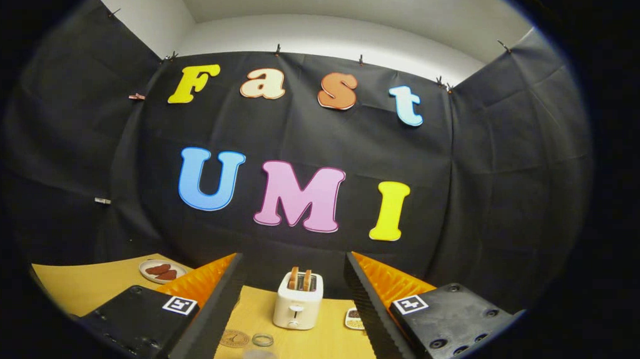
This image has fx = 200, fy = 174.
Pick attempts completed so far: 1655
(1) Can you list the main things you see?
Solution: Toaster, bread, plate, table, colourful letters, black cloth, gripper fingers
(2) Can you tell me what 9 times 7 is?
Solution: 63
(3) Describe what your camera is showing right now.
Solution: A wide-angle view shows two gripper fingers over a wooden-coloured table with a white toaster holding bread, in front of a black cloth backdrop decorated with colourful letters.
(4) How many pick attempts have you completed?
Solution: 1655 pick attempts
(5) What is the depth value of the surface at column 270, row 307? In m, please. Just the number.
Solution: 0.52
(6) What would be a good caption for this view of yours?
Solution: A gripper reaches toward a toaster beneath bright letters on a black backdrop.
